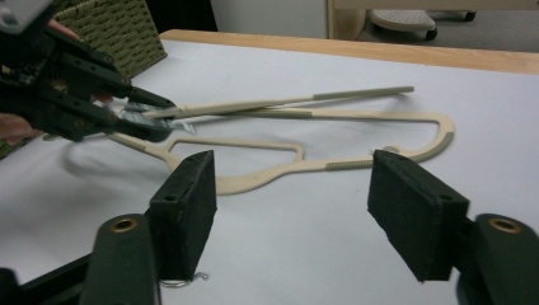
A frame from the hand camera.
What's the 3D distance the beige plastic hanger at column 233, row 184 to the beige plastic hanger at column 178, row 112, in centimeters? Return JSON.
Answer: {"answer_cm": 8.2}
